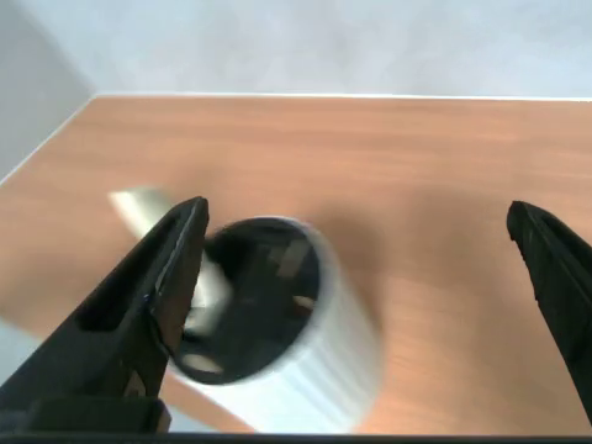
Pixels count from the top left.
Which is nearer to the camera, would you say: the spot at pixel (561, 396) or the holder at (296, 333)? the holder at (296, 333)
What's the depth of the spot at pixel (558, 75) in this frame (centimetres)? ~53.6cm
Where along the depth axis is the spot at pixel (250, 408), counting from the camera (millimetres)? ~310mm
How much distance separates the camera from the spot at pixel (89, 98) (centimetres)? ~115.6cm
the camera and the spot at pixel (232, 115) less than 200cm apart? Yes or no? yes
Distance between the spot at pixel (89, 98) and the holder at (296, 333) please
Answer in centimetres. ~111.2cm
